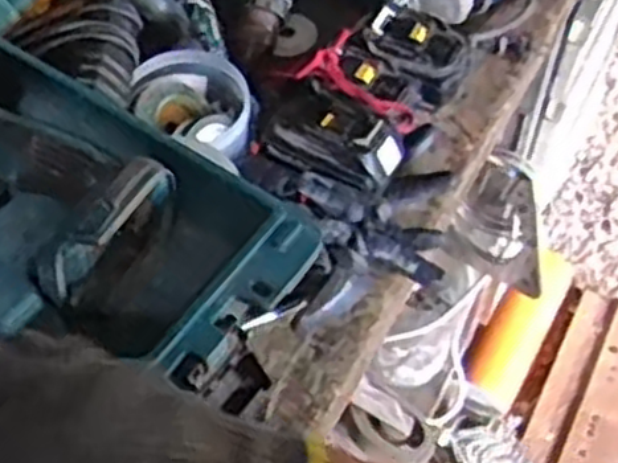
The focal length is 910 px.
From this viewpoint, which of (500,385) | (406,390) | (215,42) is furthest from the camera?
(500,385)

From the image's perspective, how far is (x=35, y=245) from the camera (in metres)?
0.489

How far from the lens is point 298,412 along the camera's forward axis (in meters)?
0.695

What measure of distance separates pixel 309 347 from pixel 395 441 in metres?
0.699

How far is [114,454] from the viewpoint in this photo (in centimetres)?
32.1

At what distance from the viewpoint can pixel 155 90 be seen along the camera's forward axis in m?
0.771

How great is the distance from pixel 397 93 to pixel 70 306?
425 mm

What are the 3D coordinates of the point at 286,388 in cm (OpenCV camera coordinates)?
(-1.9, 11.4, 69.6)

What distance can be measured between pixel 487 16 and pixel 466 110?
0.162 metres

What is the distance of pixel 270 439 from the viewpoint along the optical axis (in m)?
0.359

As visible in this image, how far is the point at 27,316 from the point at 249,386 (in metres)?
0.122

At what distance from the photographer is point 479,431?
155.0cm

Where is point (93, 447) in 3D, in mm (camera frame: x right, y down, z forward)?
(-75, 75, 320)

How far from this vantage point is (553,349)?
5.662 feet

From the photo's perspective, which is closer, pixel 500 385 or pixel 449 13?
pixel 449 13

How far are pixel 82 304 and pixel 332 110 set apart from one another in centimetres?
35.3

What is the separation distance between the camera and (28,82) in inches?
21.77

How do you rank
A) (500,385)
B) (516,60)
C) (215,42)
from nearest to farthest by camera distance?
(215,42) → (516,60) → (500,385)

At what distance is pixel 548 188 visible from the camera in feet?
6.511

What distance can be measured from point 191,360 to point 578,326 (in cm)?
143.1

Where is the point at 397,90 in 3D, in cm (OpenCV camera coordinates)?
(7.8, -12.7, 82.7)

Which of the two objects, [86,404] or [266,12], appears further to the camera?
[266,12]

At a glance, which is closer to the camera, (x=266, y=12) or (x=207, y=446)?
(x=207, y=446)
